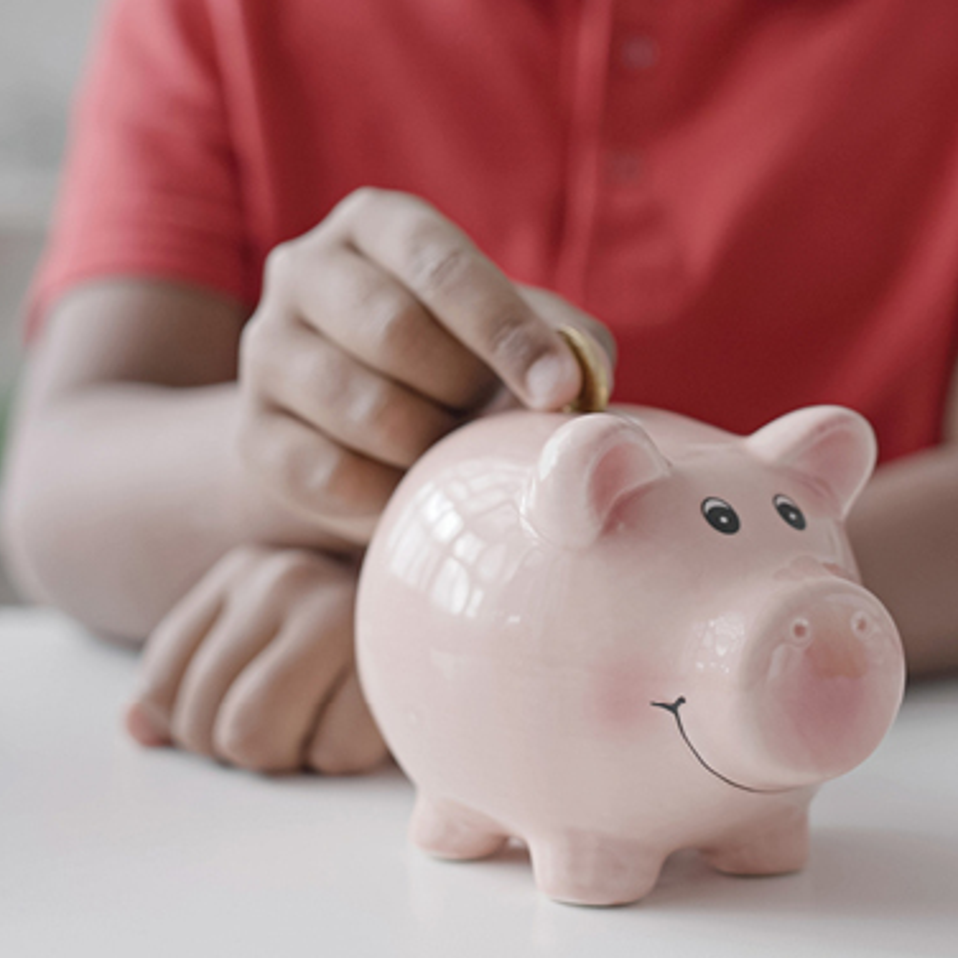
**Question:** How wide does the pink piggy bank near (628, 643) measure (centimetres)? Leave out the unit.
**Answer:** 10.6

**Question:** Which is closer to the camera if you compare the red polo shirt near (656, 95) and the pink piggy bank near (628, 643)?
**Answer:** pink piggy bank

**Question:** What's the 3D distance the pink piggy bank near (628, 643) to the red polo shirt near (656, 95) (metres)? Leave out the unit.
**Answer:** 0.388

